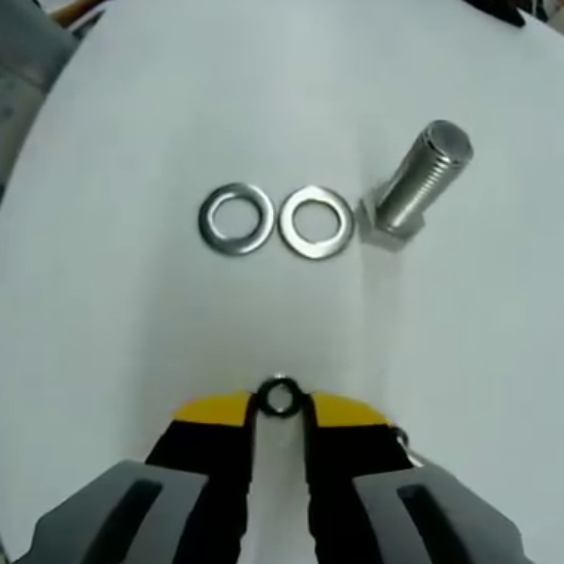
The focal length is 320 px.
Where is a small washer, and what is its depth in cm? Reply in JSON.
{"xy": [310, 250], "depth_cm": 13.9}
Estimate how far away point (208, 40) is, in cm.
19.1
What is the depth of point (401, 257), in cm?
13.9
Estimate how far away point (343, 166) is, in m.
0.154
